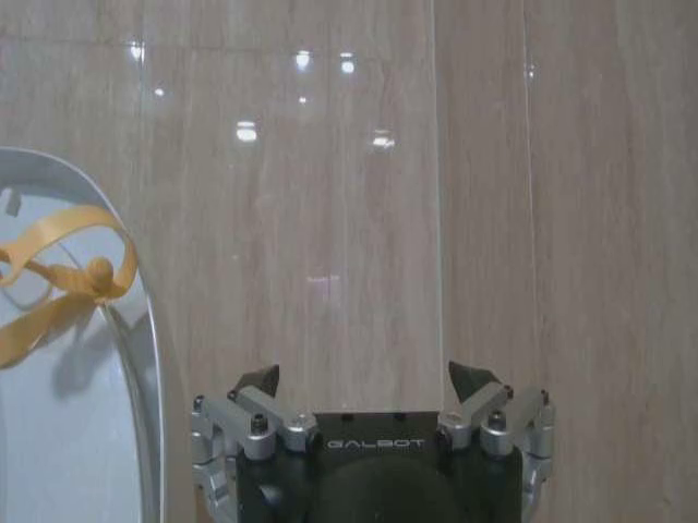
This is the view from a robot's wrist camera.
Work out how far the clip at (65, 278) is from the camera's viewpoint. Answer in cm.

23.7 centimeters

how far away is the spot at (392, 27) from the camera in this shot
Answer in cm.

70.3 centimeters

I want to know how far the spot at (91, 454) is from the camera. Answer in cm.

24.5 centimeters

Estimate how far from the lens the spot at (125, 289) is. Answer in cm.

25.8 centimeters

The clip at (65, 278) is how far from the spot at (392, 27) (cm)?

64.7 centimeters

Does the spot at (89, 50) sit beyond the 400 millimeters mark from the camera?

yes

